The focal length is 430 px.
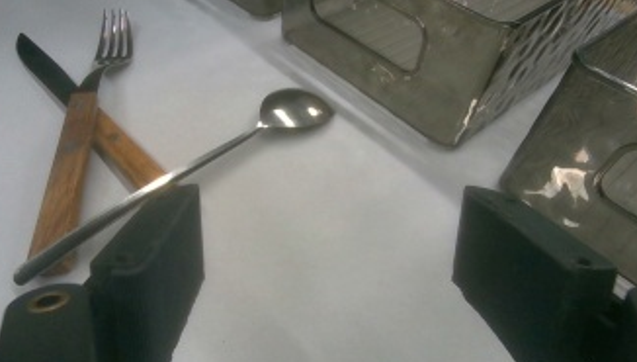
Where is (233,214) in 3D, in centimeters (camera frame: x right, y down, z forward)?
(-4.1, 1.6, 20.0)

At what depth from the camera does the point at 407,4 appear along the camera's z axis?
0.209 m

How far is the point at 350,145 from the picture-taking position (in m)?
0.238

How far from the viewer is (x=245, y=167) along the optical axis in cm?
22.0

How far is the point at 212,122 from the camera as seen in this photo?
0.240 metres

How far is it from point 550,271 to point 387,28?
0.650 feet

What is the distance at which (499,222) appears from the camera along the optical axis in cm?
8.6

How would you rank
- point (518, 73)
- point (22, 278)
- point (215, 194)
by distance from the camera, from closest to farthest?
point (22, 278) < point (215, 194) < point (518, 73)

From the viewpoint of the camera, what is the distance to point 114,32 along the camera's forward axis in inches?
11.39

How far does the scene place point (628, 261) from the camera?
0.620 ft

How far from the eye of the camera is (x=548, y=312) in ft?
0.242

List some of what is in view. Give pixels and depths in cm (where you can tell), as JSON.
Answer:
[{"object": "spoon", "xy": [170, 179]}, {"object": "fork", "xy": [77, 134], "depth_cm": 19.9}, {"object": "knife", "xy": [47, 69], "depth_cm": 25.1}]

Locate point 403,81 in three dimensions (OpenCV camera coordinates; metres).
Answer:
(0.046, -0.054, 0.235)

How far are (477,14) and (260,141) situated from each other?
12.1 centimetres

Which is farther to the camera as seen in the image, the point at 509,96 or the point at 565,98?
the point at 509,96

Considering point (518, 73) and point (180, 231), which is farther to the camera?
point (518, 73)

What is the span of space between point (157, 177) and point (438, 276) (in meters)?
0.136

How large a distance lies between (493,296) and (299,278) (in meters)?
0.105
